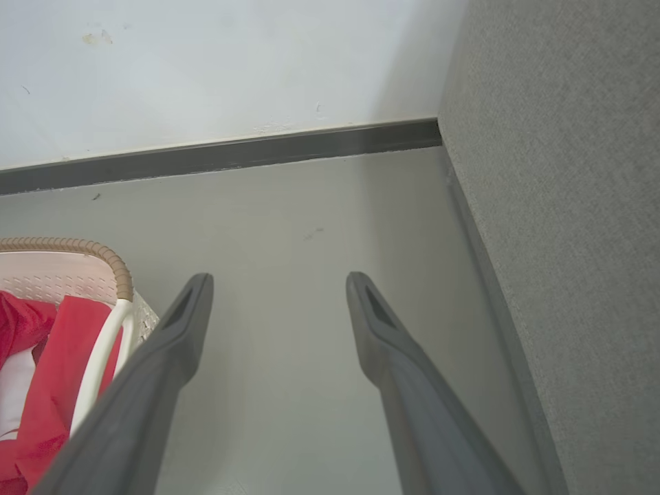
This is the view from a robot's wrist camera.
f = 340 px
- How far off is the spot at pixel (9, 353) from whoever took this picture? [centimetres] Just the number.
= 30.1
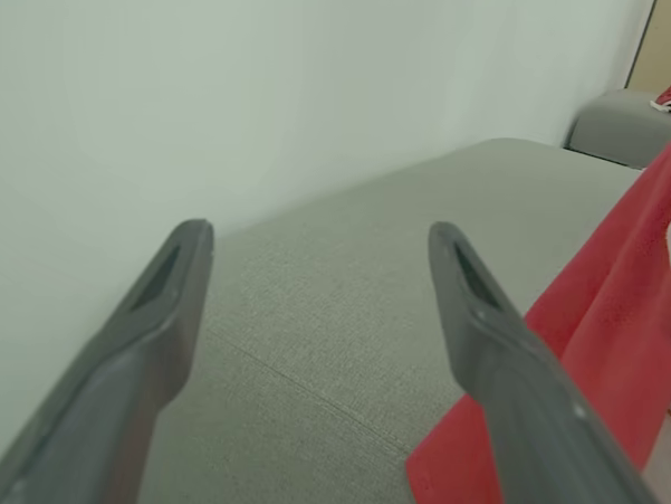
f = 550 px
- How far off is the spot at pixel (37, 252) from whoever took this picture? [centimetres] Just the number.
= 47.6
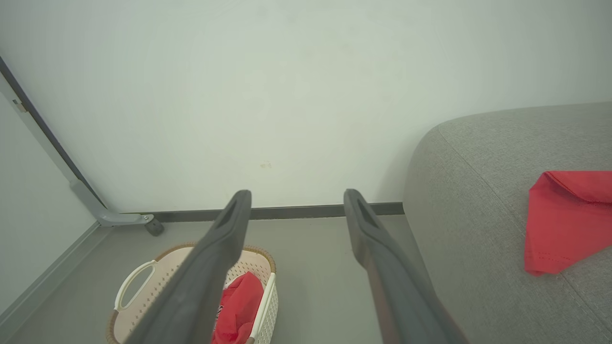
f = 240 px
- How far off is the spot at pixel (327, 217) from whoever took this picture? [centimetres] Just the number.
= 77.5
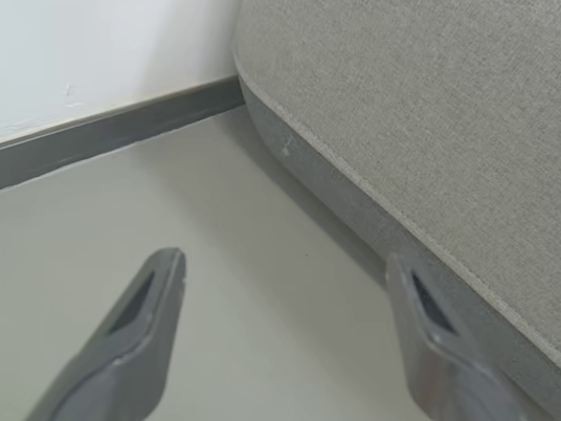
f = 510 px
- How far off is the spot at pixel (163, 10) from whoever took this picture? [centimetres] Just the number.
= 47.0
